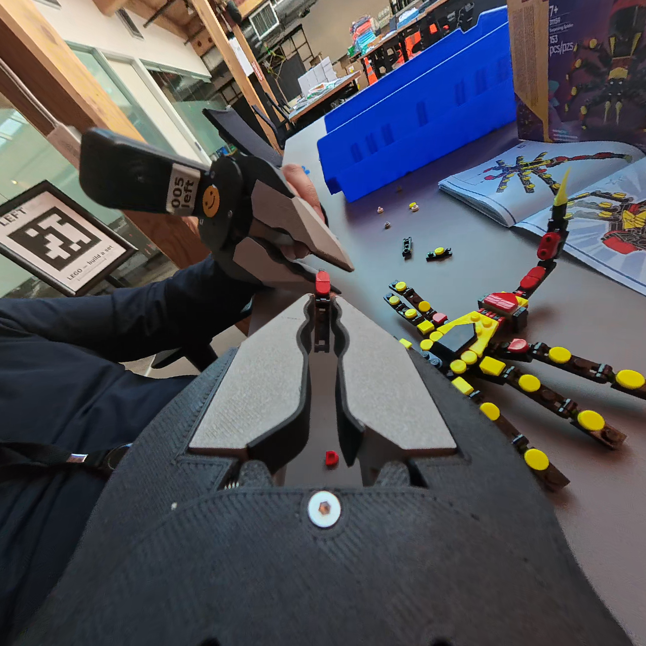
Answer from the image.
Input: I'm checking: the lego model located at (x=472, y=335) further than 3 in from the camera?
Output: Yes
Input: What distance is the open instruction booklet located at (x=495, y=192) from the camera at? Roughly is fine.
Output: Approximately 10 in
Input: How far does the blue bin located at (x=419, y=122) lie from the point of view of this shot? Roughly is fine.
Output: Approximately 14 in
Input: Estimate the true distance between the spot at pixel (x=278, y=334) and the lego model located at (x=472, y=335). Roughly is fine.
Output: Approximately 5 in
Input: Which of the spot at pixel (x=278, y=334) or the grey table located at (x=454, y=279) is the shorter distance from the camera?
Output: The spot at pixel (x=278, y=334)
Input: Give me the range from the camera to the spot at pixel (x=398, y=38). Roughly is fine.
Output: Approximately 156 in
